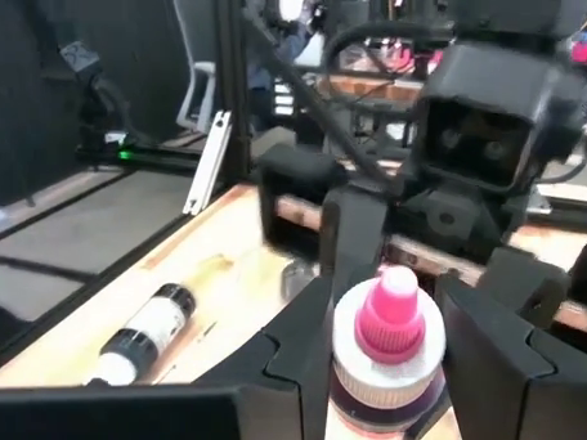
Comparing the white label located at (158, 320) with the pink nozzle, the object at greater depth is the white label.
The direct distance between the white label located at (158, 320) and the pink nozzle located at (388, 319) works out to 0.28 metres.
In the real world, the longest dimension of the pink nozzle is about 0.02 metres.
